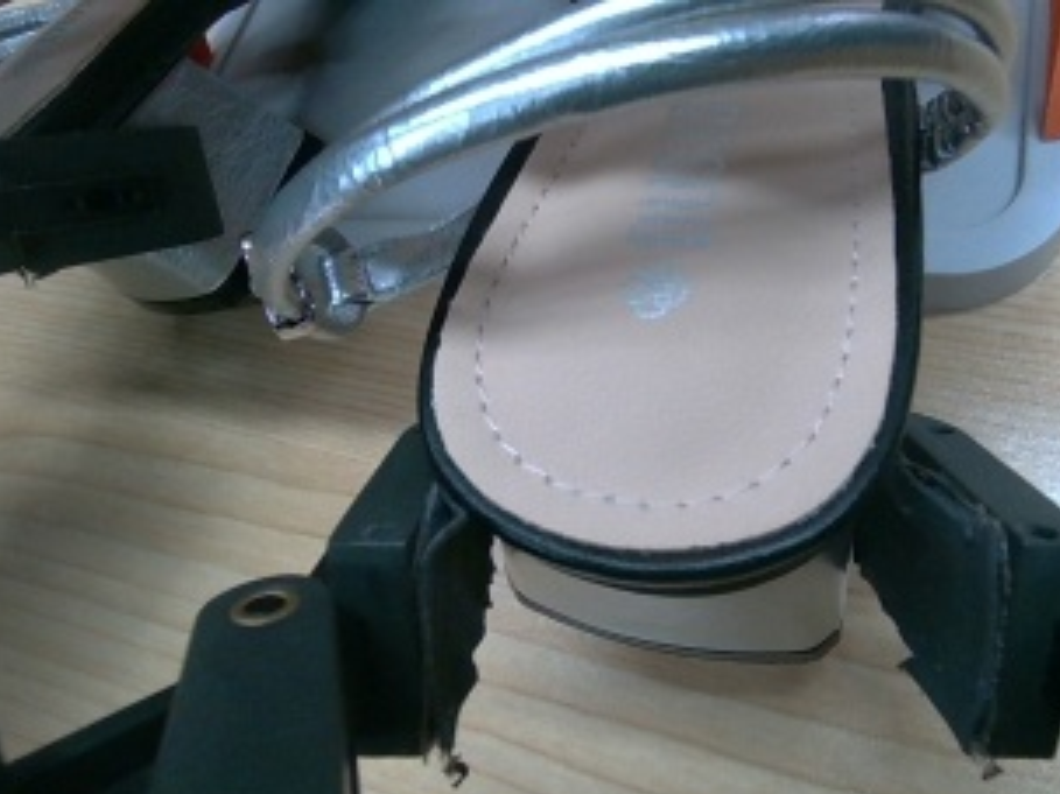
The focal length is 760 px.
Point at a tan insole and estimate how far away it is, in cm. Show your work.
Position in the image: (659, 369)
Edges: (449, 320), (893, 320)
Size in pixels = 893 − 449 = 444 px
True size ≈ 4.9 cm
Depth = focal length × true size ÷ size in pixels = 760 × 4.9 ÷ 444 = 8.4 cm
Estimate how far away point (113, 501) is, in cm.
19.1
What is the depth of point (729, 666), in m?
0.132
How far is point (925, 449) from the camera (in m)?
0.085
